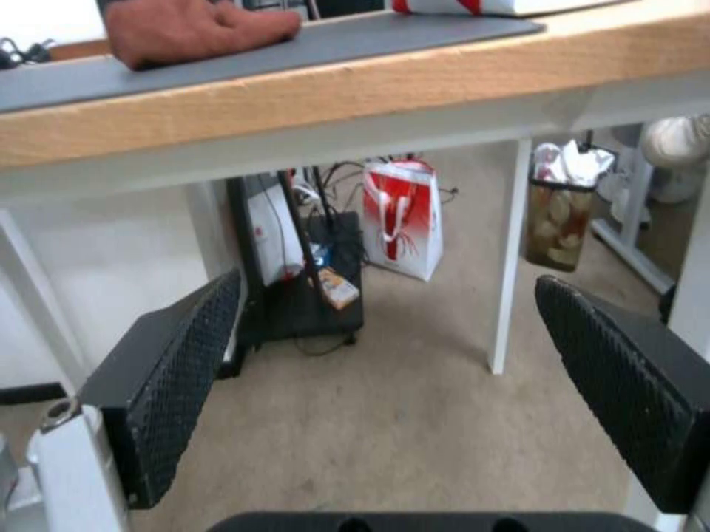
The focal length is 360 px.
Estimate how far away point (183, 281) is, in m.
1.001
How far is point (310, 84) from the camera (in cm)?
19.6
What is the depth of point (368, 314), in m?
1.251
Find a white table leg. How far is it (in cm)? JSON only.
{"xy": [507, 252], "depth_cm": 87.6}
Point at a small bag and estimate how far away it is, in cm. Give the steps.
Position in the image: (403, 217)
Edge pixels: (363, 222), (440, 219)
Size in pixels = sqrt((440 - 363)^2 + (222 - 219)^2) = 77 px
Real size ≈ 30.3 cm
Distance = focal length * real size / size in pixels = 360 * 30.3 / 77 = 141.7 cm
